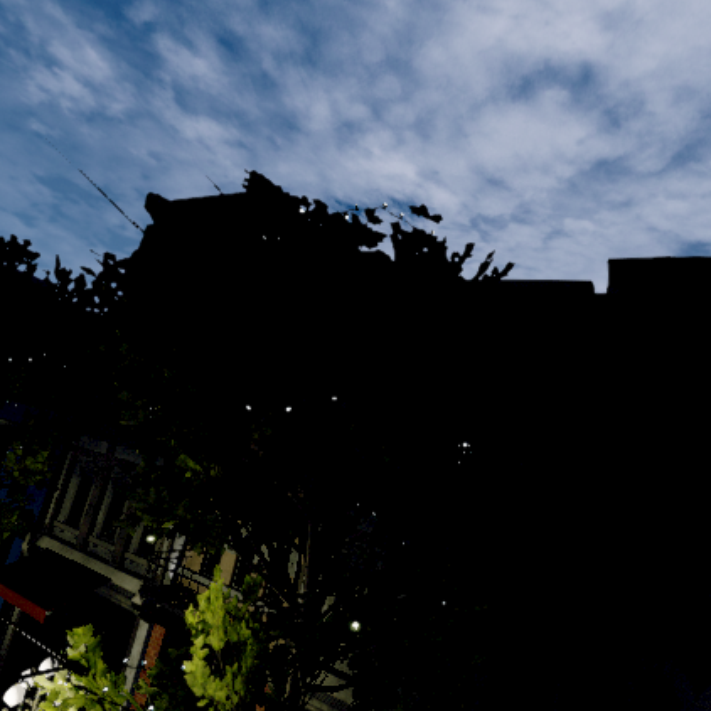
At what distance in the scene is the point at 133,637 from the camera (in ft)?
44.5

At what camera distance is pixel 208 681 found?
852 centimetres

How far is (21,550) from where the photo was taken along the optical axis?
16254mm

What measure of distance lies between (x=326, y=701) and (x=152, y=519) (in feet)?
17.4

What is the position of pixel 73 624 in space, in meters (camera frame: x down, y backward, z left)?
(7.03, -15.69, 7.46)

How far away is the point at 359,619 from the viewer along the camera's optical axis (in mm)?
5146

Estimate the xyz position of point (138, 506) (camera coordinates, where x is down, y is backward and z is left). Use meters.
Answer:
(1.48, -5.80, 2.17)

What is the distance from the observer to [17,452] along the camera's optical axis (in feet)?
46.7

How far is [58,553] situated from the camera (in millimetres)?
15474

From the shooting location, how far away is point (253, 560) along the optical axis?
42.1 feet

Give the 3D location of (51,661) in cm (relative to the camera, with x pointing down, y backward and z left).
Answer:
(457, -902, 458)

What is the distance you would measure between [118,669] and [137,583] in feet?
6.16

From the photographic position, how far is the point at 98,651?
641cm

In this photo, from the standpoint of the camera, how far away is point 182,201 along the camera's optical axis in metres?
16.9
